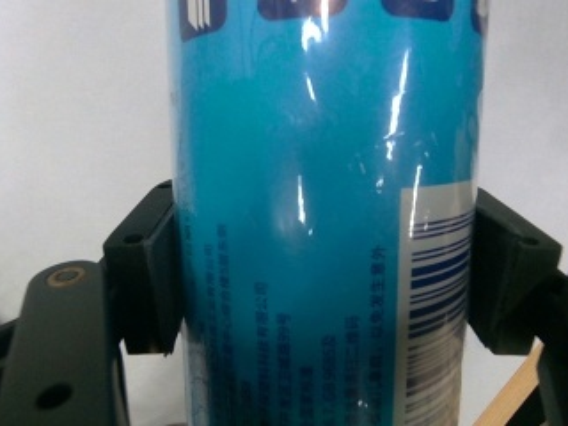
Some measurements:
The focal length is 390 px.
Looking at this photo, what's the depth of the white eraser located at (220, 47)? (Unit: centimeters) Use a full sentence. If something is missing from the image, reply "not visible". not visible
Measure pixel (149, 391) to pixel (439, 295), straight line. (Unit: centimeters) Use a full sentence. The straight-line distance between pixel (149, 391) and pixel (439, 295) is 17.5 centimetres.
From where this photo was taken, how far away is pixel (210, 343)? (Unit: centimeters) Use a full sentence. The z-distance from the camera to pixel (210, 343) is 7.6 centimetres.
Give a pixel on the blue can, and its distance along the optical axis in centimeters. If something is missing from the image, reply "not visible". (325, 213), 6.3 centimetres
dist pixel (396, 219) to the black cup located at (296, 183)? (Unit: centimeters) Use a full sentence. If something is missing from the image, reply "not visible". not visible
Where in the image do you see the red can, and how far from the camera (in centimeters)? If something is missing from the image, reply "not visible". not visible
